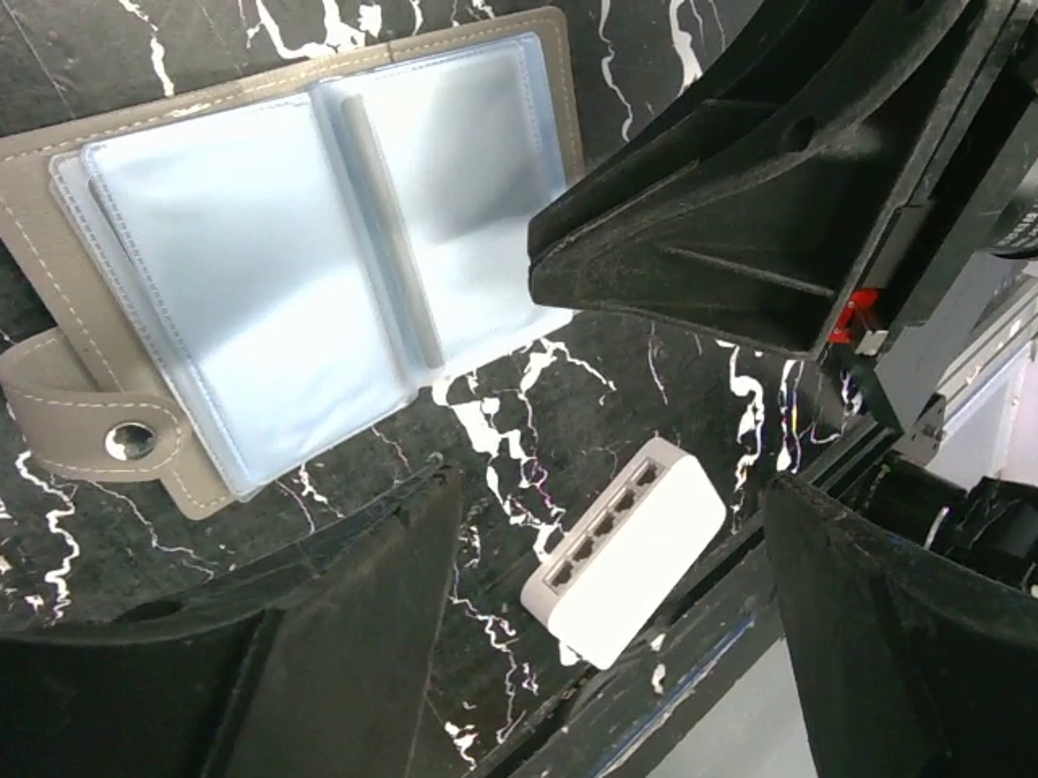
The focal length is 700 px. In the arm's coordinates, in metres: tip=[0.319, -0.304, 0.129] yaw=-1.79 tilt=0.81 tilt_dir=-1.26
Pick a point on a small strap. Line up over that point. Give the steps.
Small strap: at (104, 436)
Where the gripper would land: (396, 340)
Gap right in the picture ≈ -0.077 m
Gap up in the picture ≈ 0.006 m, ignoring height (the point only appears below the landing spot because of the viewpoint)
Picture right, in the arm's axes = (cos(yaw), sin(yaw)) = (cos(-1.79), sin(-1.79)) = (-0.217, -0.976)
Picture up, in the arm's axes = (-sin(yaw), cos(yaw)) = (0.976, -0.217)
Move = gap right · picture right + gap up · picture up = -0.077 · (-0.217, -0.976) + 0.006 · (0.976, -0.217) = (0.023, 0.074) m
Goal = tip + move = (0.319, -0.304) + (0.023, 0.074) = (0.342, -0.230) m
Distance to move = √(0.023² + 0.074²) = 0.077 m
Lined up already (within 0.02 m)? 0.077 ≥ 0.02, so no
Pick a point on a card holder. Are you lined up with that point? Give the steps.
Card holder: at (271, 250)
Where the gripper would land: (396, 340)
Gap right in the picture ≈ -0.029 m
Gap up in the picture ≈ 0.034 m
Picture right, in the arm's axes = (cos(yaw), sin(yaw)) = (cos(-1.79), sin(-1.79)) = (-0.217, -0.976)
Picture up, in the arm's axes = (-sin(yaw), cos(yaw)) = (0.976, -0.217)
Move = gap right · picture right + gap up · picture up = -0.029 · (-0.217, -0.976) + 0.034 · (0.976, -0.217) = (0.039, 0.021) m
Goal = tip + move = (0.319, -0.304) + (0.039, 0.021) = (0.358, -0.283) m
Distance to move = √(0.039² + 0.021²) = 0.044 m
Lined up (within 0.02 m)? 0.044 ≥ 0.02, so no
